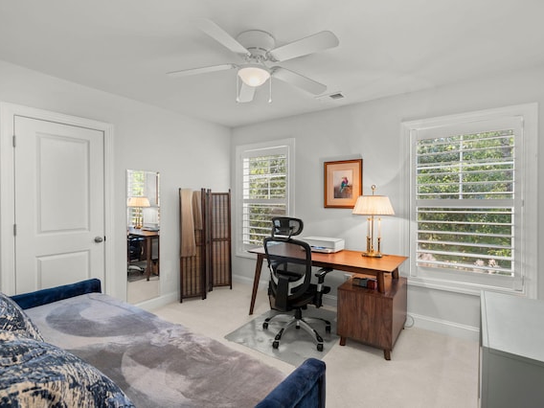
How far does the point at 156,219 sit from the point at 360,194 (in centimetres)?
253

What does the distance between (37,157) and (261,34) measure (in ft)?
7.51

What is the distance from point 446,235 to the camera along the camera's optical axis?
9.73 feet

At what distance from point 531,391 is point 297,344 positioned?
188 cm

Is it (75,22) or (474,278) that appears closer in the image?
(75,22)

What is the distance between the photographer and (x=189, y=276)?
385cm

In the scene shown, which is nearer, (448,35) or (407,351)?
(448,35)

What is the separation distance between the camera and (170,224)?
12.5 ft

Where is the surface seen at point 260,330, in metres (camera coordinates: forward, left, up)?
(2.99, 0.12, -1.32)

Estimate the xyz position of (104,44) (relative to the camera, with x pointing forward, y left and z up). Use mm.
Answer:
(2166, 1272, 1213)

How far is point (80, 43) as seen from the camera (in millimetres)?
2150

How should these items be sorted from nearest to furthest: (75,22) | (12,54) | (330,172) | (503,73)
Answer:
(75,22) → (12,54) → (503,73) → (330,172)

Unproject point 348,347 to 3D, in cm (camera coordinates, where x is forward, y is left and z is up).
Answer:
(270, -71, -133)

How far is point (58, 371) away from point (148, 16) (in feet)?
6.59

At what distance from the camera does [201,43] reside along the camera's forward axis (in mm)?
2129

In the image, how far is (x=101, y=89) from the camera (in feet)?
9.93

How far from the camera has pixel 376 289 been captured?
267cm

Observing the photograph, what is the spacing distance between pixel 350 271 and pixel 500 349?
1.53m

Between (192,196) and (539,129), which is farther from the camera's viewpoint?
(192,196)

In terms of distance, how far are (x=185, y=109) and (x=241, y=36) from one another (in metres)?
1.96

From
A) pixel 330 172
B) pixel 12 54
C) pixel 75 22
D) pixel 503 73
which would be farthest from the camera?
pixel 330 172

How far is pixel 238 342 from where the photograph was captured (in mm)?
2753

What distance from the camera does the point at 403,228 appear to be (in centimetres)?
320
